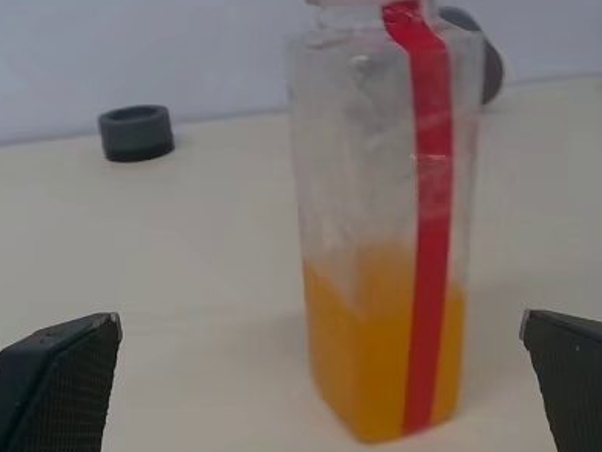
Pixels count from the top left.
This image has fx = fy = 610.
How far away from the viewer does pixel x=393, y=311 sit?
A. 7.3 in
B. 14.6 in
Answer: A.
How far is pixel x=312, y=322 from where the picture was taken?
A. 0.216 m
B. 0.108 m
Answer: A.
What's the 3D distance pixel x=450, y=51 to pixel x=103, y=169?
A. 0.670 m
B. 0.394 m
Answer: B.
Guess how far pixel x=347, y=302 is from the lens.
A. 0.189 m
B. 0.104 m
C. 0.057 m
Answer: A.
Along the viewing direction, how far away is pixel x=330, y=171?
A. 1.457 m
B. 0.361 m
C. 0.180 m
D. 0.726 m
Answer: C.
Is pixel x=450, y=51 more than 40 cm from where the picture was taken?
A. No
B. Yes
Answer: A.
